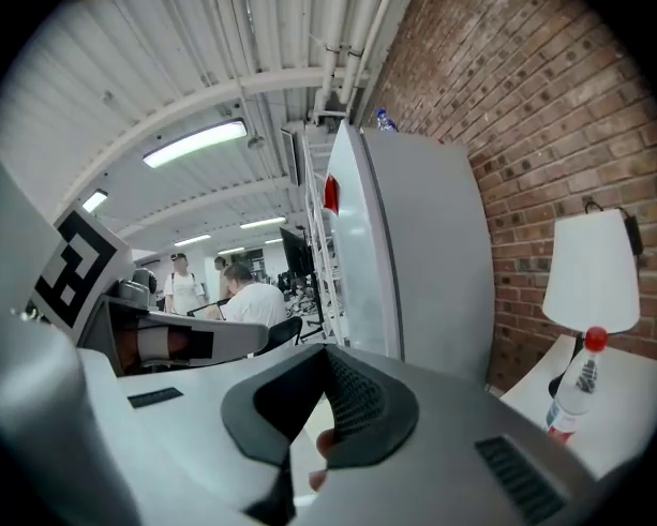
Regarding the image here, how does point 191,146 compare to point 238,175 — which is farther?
point 238,175

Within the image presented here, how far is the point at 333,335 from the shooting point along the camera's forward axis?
1.34m

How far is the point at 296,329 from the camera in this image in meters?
1.11

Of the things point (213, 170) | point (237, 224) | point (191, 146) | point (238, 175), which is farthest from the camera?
point (237, 224)

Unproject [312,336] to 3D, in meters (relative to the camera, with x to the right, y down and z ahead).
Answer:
(-0.246, 1.151, 2.374)

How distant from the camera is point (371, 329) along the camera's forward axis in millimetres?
499

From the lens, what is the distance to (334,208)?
663mm

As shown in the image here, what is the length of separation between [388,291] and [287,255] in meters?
1.76

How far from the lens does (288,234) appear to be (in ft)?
7.17

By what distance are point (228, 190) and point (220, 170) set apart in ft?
1.90

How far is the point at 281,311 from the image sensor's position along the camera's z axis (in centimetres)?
109.9

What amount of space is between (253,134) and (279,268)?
303.3 cm

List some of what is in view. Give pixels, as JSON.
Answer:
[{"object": "red-capped bottle", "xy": [571, 402]}, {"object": "white lamp", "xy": [593, 271]}]

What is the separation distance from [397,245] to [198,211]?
4.25 m

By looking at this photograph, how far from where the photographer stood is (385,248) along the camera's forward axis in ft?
1.33

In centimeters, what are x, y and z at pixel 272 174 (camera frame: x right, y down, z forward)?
(-101.6, -164.0, 266.7)

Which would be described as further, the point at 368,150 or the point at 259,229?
the point at 259,229

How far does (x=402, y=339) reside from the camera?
408mm
